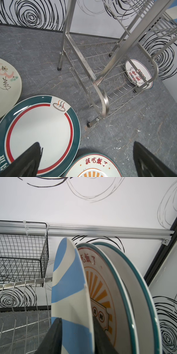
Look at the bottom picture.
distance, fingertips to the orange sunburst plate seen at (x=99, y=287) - 0.048 m.
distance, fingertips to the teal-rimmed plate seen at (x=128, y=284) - 0.065 m.
